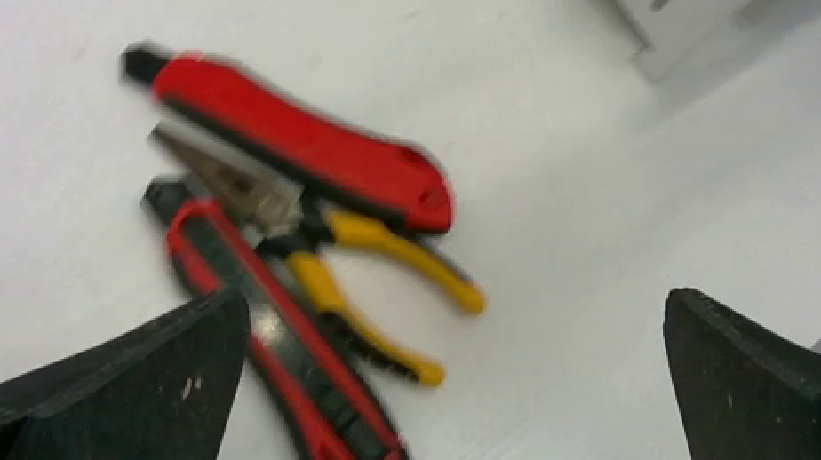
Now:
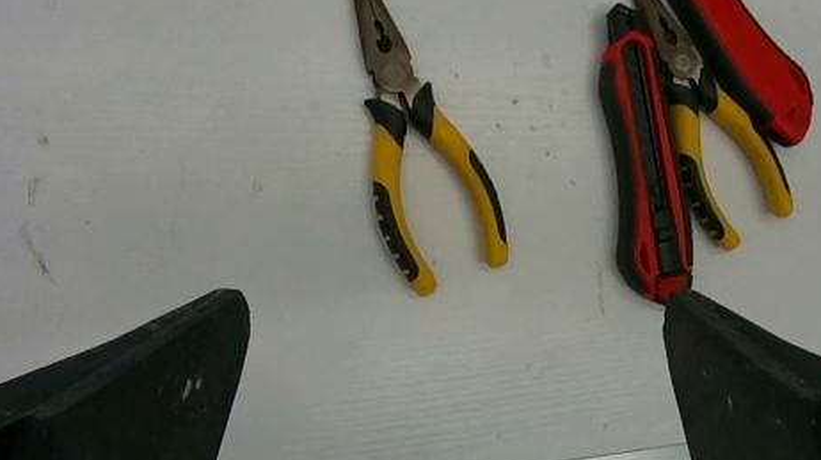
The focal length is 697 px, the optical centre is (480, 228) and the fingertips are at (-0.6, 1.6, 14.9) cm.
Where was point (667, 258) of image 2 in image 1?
[364, 441]
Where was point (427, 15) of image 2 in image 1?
out of view
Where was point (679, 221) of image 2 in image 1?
[354, 391]
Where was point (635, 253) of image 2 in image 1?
out of view
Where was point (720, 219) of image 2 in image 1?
[404, 360]
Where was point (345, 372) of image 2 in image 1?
out of view
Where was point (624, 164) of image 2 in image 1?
[252, 362]
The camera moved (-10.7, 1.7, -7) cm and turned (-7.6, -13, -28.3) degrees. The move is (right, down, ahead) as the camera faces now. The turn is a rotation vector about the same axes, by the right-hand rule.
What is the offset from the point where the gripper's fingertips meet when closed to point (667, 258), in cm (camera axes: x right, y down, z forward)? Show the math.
Same point in image 1: (364, 441)
Lens distortion: small
Without the rotation = (364, 441) rotated by (7.6, 13, 28.3) degrees = (457, 304)
Disparity in x = 457 - 667 = -210 px
Pixels from centre = 457 - 480 = -23 px
Depth = (focal length * move right - pixels from centre * move ahead) / disparity = (697 * (-10.7) - (-23) * (-7)) / (-210) = (-7457.9 - 161) / (-210) = -7618.9 / (-210) = 36.3 cm
Right of the camera = (x - centre x) * depth / focal length = (667 - 480) * 36.3 / 697 = 9.7 cm
Down from the camera = (y - centre y) * depth / focal length = (258 - 228) * 36.3 / 697 = 1.6 cm
Offset = (right, down, depth) - fingertips = (9.7, 1.6, 36.3) - (-0.6, 1.6, 14.9) = (10.3, 0.0, 21.4) cm
Would the fingertips close on that exact spot? no
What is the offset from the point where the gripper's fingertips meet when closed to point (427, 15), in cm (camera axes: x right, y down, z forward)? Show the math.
Same point in image 1: out of view, so can't triangulate
Depth ~ 34.5 cm
Right of the camera = (x - centre x) * depth / focal length = (427 - 480) * 34.5 / 697 = -2.6 cm
Down from the camera = (y - centre y) * depth / focal length = (15 - 228) * 34.5 / 697 = -10.5 cm
Offset = (right, down, depth) - fingertips = (-2.6, -10.5, 34.5) - (-0.6, 1.6, 14.9) = (-2.0, -12.1, 19.6) cm
Would the fingertips close on that exact spot? no
